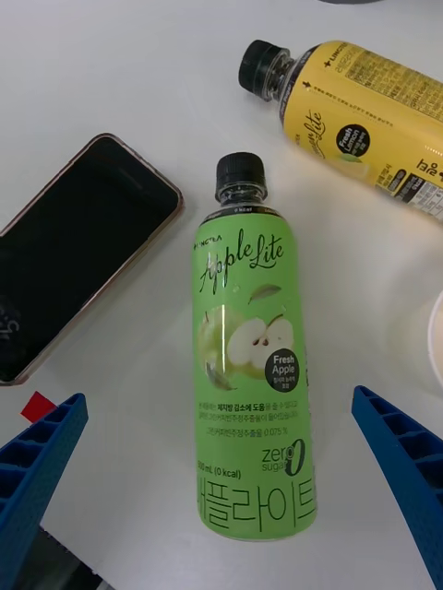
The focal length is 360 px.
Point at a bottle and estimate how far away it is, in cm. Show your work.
Location: (249, 369)
Edge pixels: (241, 153), (258, 540)
Apparent size = √((258 - 241)² + (540 - 153)²) = 387 px
Real size ≈ 20.4 cm
Distance = focal length · real size / apparent size = 360 · 20.4 / 387 = 19.0 cm
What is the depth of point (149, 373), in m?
0.246
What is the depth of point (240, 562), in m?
0.220
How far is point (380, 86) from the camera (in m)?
0.196
